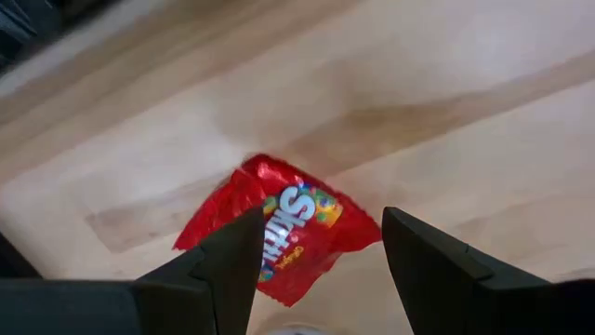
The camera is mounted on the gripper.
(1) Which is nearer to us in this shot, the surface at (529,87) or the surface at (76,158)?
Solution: the surface at (529,87)
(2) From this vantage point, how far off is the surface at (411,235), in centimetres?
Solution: about 8.3 cm
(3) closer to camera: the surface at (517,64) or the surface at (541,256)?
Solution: the surface at (517,64)
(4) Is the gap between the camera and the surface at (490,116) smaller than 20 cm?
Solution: yes
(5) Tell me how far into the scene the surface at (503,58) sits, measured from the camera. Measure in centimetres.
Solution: about 10.5 cm
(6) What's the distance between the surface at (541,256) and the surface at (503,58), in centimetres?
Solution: about 9.1 cm
